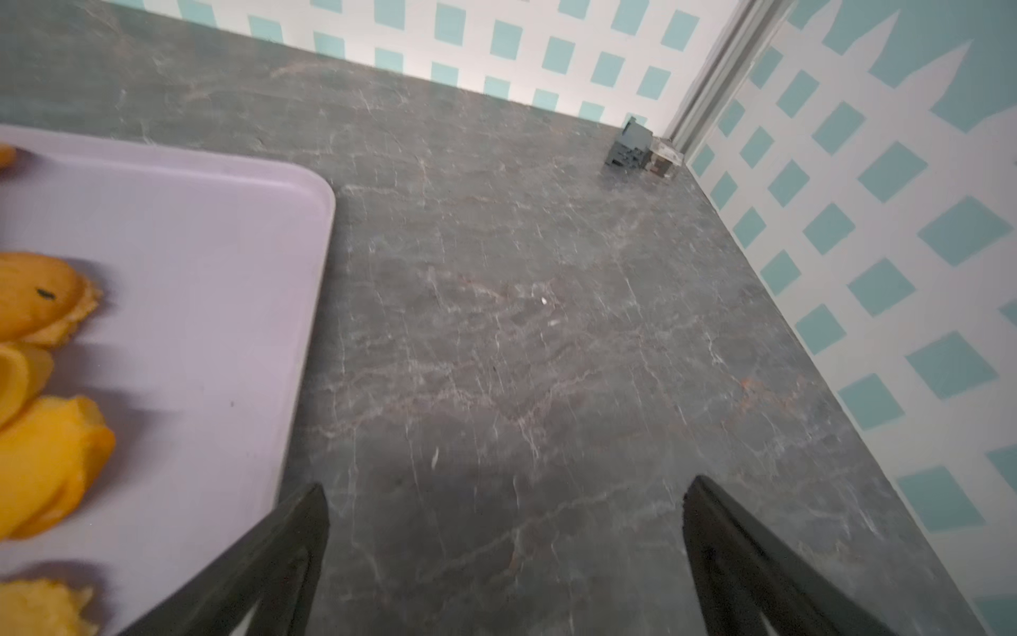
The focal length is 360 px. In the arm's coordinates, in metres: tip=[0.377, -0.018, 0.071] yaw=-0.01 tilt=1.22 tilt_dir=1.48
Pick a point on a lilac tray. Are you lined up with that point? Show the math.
Lilac tray: at (199, 235)
Where the gripper would land, going straight down: (467, 555)
Gap right in the image ≈ -0.154 m
Gap up in the image ≈ 0.124 m
Image right, in the arm's axes = (cos(yaw), sin(yaw)) = (cos(-0.01), sin(-0.01)) = (1.000, -0.010)
Image up, in the arm's axes = (-sin(yaw), cos(yaw)) = (0.010, 1.000)
Move = gap right * image right + gap up * image up = -0.154 * (1.000, -0.010) + 0.124 * (0.010, 1.000) = (-0.153, 0.126) m
Target = tip + move = (0.377, -0.018) + (-0.153, 0.126) = (0.224, 0.108) m
Distance to move = sqrt((-0.153)^2 + 0.126^2) = 0.198 m
Lined up (within 0.02 m)? 0.198 >= 0.02, so no
